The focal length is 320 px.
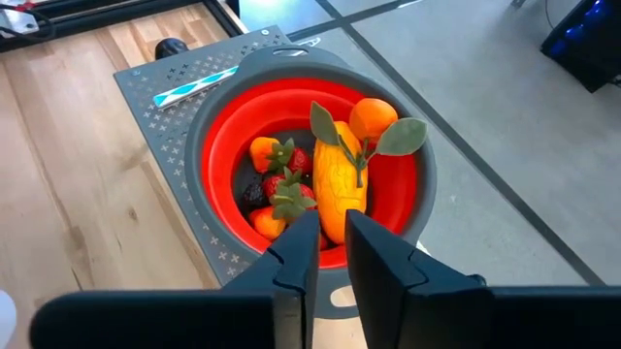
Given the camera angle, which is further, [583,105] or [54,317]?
[583,105]

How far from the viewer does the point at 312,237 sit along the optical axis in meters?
0.082

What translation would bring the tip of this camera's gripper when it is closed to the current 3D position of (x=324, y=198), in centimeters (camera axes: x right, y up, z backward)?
(0.2, -0.3, -15.8)

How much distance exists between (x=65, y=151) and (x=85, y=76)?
0.145 m

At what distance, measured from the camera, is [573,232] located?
1.527m

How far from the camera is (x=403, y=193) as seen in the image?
27.3 centimetres

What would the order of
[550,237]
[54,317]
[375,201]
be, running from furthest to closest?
1. [550,237]
2. [375,201]
3. [54,317]

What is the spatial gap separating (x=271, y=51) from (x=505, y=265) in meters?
1.513

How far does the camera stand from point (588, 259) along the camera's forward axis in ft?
4.815

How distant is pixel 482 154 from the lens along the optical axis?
1676 millimetres

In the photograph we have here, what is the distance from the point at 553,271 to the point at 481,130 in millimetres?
778

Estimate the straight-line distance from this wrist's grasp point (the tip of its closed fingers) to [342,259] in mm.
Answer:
138

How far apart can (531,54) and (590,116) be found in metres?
0.552

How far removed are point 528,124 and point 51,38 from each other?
7.065ft

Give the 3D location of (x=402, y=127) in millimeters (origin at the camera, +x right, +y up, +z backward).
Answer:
(78, 38, -266)

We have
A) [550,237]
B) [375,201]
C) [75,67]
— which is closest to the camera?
[375,201]

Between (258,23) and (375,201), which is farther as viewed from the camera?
(258,23)

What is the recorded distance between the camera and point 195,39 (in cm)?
58.7

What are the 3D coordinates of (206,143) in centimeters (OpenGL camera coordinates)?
(-8.3, 2.3, -25.6)

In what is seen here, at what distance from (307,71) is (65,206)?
1.194 ft

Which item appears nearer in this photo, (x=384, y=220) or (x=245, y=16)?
(x=384, y=220)

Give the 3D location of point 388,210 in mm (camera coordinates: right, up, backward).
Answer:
(69, -33, -275)

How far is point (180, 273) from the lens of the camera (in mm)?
393

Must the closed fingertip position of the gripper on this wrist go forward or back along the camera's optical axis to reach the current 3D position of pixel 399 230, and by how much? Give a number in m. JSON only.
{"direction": "forward", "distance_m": 0.138}

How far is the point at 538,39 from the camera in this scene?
7.350 ft

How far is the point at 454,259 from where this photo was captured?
4.479 ft

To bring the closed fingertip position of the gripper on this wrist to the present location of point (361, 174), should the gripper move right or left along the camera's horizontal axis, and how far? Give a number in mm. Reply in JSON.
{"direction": "right", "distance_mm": 33}
